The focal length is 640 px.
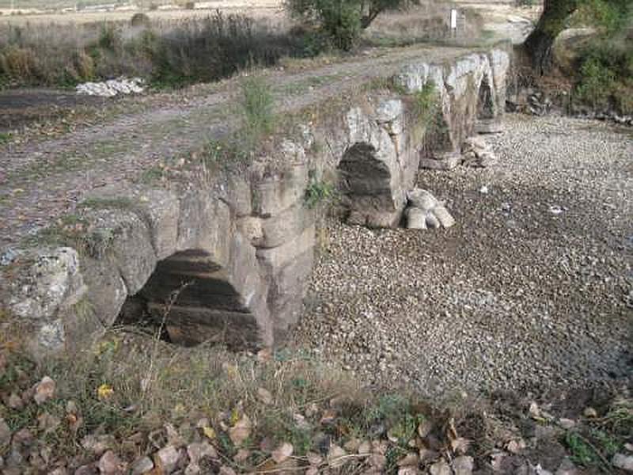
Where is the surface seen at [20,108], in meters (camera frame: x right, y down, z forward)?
(-7.84, -3.42, 16.81)

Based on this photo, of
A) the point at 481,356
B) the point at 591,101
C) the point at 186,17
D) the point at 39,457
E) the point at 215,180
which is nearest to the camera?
the point at 39,457

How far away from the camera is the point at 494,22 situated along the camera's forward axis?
25219 mm

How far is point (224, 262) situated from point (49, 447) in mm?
2885

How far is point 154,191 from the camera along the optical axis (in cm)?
471

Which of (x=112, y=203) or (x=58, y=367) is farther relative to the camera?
(x=112, y=203)

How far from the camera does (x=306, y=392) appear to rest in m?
3.79

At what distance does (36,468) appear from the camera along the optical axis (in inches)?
106

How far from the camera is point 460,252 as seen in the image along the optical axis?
9391 mm

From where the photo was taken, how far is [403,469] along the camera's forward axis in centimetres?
324

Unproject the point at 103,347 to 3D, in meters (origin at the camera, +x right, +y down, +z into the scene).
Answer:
(-1.21, 0.62, 3.62)

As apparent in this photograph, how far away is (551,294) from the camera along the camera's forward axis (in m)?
8.24

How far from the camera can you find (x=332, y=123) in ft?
25.1

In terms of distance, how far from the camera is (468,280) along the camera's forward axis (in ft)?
28.3

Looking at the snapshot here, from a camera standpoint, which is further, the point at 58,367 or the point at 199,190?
the point at 199,190

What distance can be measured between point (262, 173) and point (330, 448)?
334cm

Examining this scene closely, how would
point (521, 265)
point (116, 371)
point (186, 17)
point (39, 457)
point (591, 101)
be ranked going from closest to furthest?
point (39, 457), point (116, 371), point (521, 265), point (591, 101), point (186, 17)

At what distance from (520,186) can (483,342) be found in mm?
5596

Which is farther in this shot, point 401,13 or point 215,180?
point 401,13

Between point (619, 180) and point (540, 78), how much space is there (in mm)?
7581

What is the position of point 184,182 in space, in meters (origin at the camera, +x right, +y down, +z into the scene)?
(-1.04, -0.43, 5.00)

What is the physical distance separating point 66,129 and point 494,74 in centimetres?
1216

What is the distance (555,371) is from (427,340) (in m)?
1.40
